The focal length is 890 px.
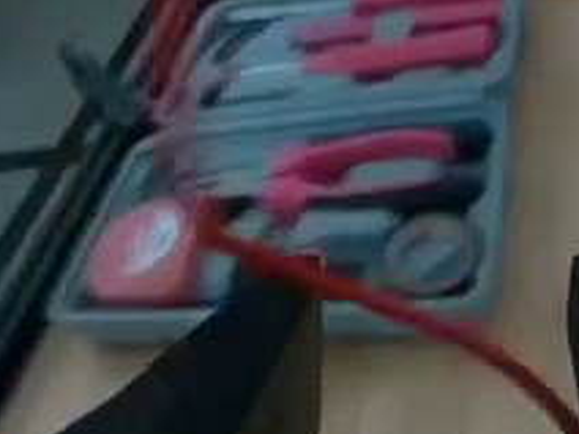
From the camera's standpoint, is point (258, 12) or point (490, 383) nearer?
point (490, 383)

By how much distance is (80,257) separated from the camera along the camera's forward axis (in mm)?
437

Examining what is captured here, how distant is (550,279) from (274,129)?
0.170m

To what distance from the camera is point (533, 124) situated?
0.421 metres

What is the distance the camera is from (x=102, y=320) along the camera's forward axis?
1.314 feet

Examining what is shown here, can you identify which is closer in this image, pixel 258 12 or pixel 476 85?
pixel 476 85

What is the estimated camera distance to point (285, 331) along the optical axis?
0.083 meters

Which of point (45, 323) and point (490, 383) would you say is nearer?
point (490, 383)

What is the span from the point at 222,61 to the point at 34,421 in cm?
22.7

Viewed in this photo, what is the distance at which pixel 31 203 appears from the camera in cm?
199.9

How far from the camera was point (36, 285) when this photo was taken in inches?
17.55

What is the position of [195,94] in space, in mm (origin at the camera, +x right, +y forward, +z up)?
(-53, 509, 71)

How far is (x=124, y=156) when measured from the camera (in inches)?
19.62

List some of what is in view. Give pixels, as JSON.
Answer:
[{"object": "red wire", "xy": [400, 315]}]

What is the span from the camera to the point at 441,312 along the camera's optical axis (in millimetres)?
339

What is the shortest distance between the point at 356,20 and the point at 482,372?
24.2cm

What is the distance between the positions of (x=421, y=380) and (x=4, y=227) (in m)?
1.751

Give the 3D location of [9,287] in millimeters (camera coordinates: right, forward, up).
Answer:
(-135, 450, -33)
